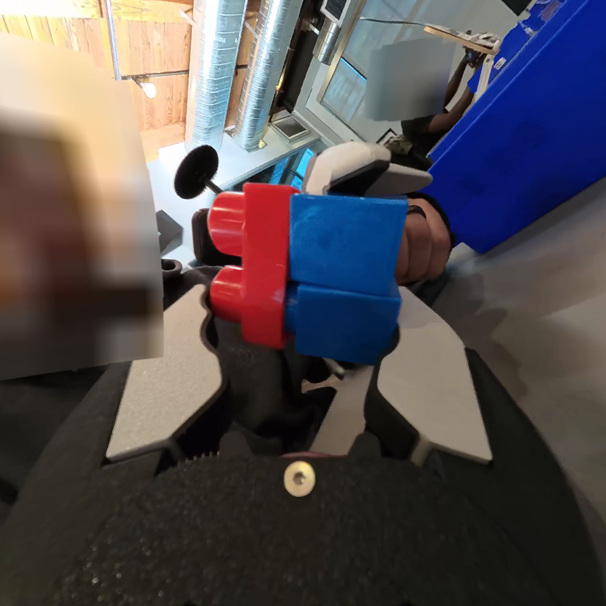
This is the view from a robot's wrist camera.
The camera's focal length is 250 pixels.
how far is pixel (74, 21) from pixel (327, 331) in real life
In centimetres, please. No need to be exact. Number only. 334
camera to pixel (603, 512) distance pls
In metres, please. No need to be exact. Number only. 0.08
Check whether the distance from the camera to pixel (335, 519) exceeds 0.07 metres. Nope.
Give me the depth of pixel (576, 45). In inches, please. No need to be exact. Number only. 6
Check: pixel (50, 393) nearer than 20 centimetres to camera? Nope.
